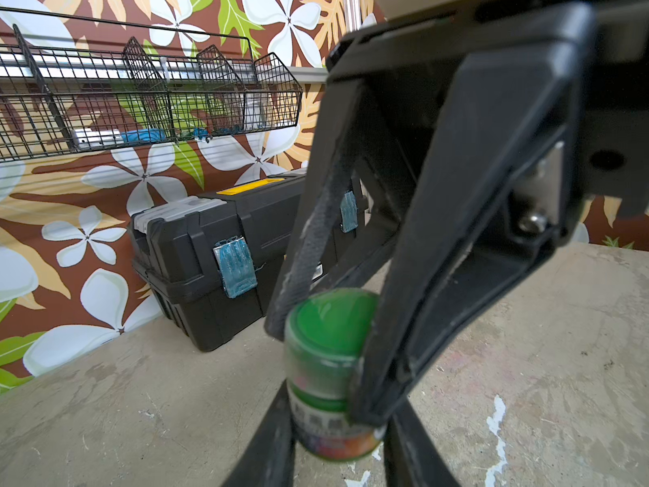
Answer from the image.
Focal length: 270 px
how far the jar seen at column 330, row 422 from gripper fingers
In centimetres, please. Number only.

2.8

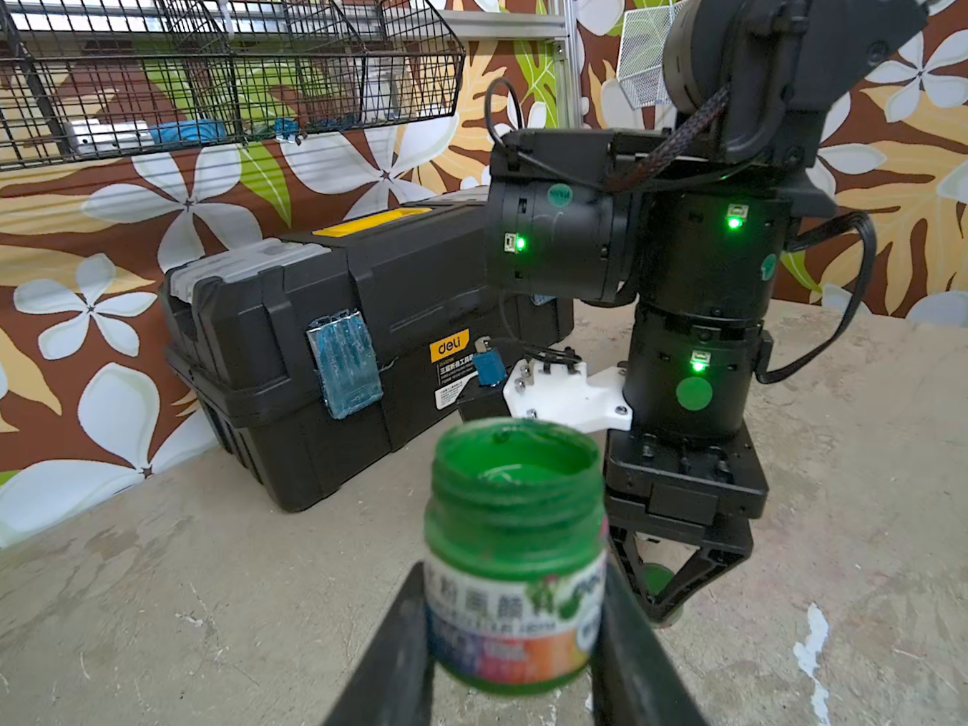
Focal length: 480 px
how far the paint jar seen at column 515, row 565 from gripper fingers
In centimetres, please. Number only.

3.1

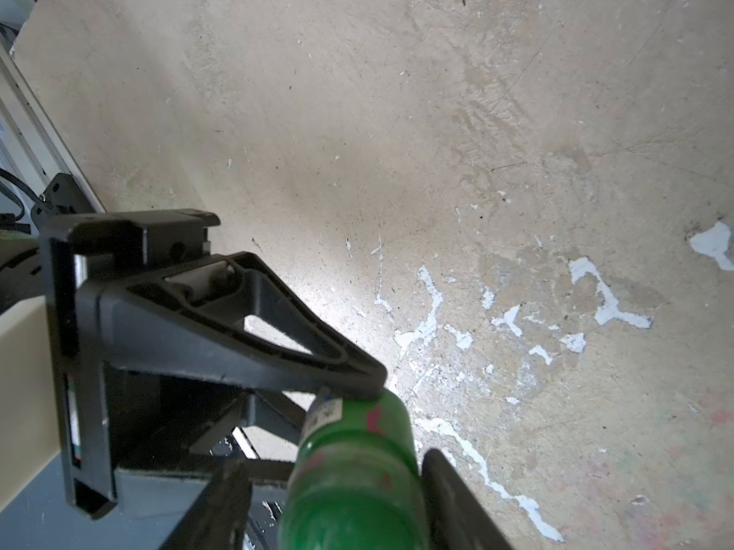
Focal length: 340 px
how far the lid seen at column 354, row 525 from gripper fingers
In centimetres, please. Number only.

2.2

